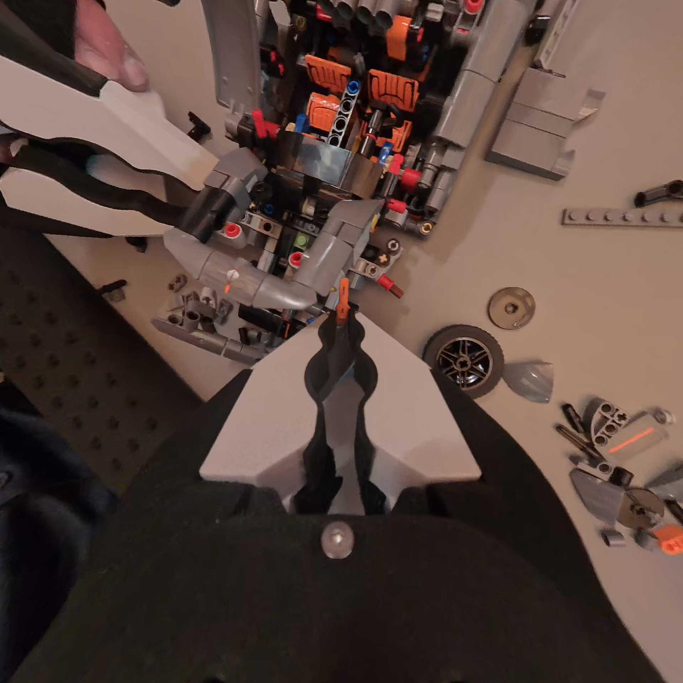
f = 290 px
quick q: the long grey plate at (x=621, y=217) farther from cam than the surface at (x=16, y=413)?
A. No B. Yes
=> A. No
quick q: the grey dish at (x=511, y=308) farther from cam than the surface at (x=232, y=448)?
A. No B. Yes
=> B. Yes
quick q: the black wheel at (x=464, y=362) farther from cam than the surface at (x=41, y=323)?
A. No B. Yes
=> A. No
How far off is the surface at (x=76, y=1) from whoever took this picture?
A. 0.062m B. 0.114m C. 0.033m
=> B. 0.114m
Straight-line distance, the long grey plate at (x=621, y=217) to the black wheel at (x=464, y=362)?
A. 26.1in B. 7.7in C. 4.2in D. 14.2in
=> C. 4.2in
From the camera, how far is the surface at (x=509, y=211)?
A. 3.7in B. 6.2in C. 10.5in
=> B. 6.2in
